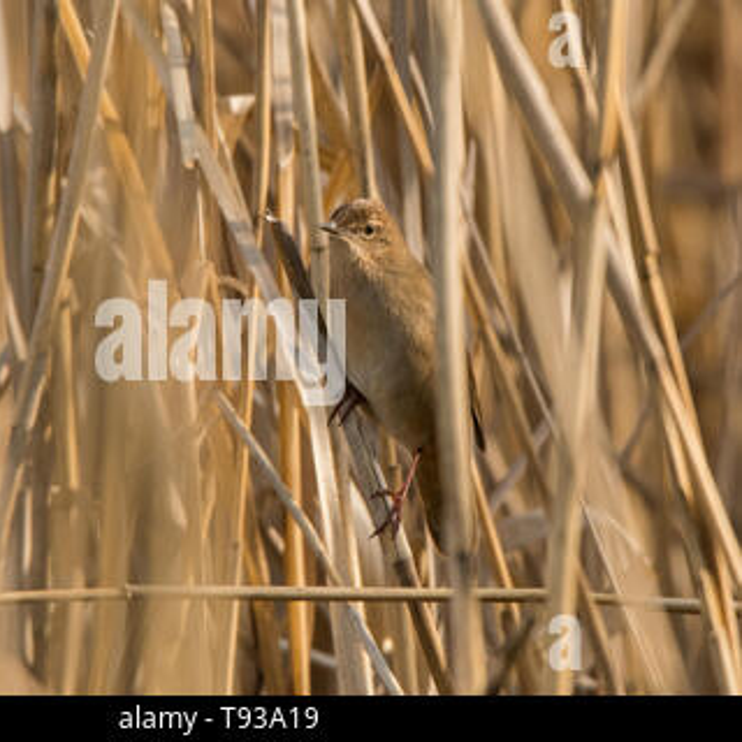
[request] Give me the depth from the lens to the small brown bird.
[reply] 68.0 centimetres
